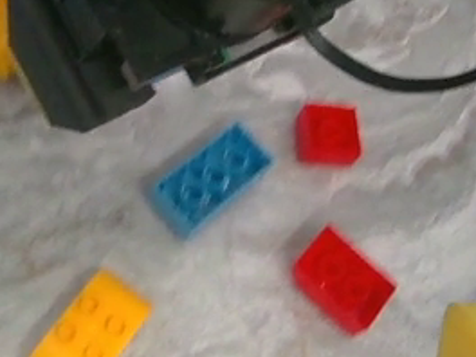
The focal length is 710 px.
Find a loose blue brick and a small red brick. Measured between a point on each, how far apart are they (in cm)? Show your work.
Loose blue brick: pixel (211, 177), depth ~ 38.0 cm
Small red brick: pixel (325, 132), depth ~ 40.6 cm
Offset in the image plane ~ 6.9 cm
Depth offset = 40.6 - 38.0 = 2.6 cm
Total distance = sqrt(offset in the image plane**2 + depth offset**2) = sqrt(6.9**2 + 2.6**2) = 7.4 cm
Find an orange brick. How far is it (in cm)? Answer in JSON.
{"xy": [89, 336], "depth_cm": 32.1}
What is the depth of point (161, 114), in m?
0.41
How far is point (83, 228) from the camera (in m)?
0.37
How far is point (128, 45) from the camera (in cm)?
22.0
